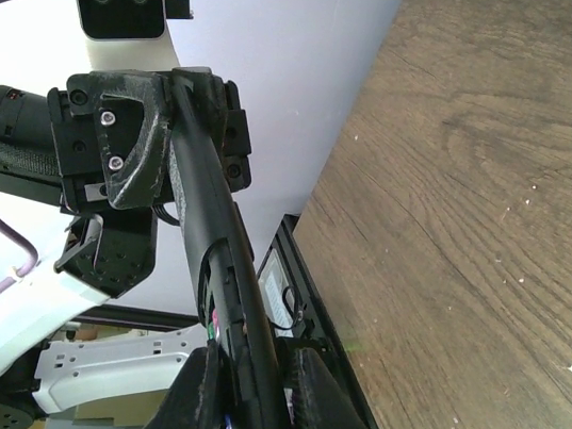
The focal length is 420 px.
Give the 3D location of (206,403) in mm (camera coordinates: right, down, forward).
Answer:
(-13, 30, 64)

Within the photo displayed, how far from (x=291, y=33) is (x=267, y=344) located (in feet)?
1.996

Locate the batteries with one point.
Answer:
(211, 331)

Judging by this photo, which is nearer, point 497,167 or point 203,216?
point 203,216

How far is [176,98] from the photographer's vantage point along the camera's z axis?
0.150m

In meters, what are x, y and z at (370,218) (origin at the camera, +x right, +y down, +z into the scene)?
(0.104, 0.005, 0.521)

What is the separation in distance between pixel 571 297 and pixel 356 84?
48.6 cm

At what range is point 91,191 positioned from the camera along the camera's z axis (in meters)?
0.210

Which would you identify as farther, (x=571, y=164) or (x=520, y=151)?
(x=520, y=151)

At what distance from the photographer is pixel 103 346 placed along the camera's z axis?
42.3 centimetres

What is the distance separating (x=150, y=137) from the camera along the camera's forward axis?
15.4 centimetres

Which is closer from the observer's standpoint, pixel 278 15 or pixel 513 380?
pixel 513 380

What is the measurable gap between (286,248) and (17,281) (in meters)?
0.449

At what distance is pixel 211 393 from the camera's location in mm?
68

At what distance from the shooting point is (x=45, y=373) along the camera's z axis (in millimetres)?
394

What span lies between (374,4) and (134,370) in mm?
587

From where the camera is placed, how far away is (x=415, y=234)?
439mm

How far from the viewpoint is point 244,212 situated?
30.24 inches

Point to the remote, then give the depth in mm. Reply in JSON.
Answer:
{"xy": [211, 196], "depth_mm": 115}
